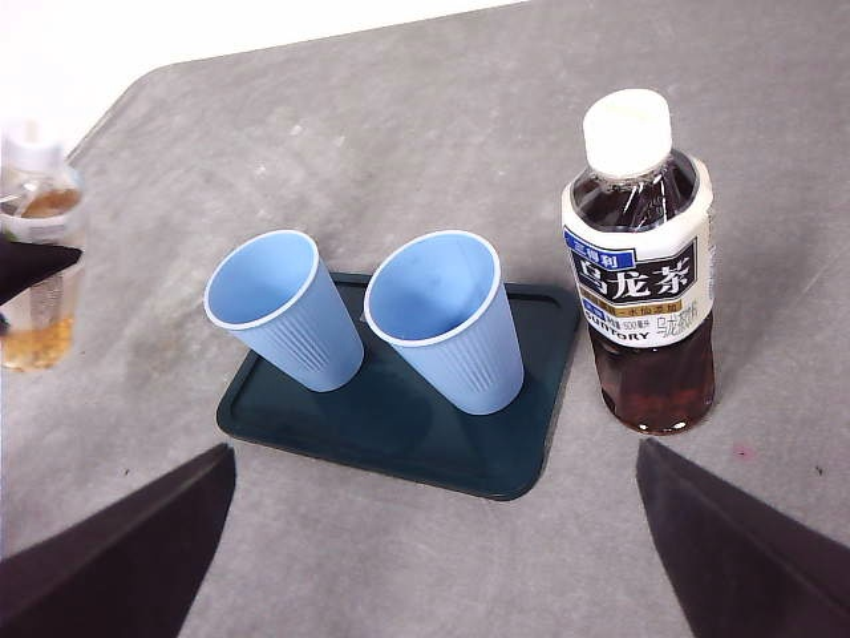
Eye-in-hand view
Question: The bottle at (639, 205): still ahead of the fingertips after they advance 4 inches in the direction they face? Reply YES or NO.
Answer: YES

Question: The tray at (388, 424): still ahead of the fingertips after they advance 6 inches in the direction they face? Reply YES or NO.
Answer: YES

Question: For pointing straight at the bottle at (639, 205), is the needed shift up or down in the camera frame?
Answer: up

Question: Does the tray sit on the left-hand side of the gripper in this picture? Reply YES or NO.
Answer: YES

Question: Could you work out how far sideways the hand must move to line up with the bottle at (639, 205) (inches)? A rough figure will do. Leave out the unit. Positive means left.
Answer: -3

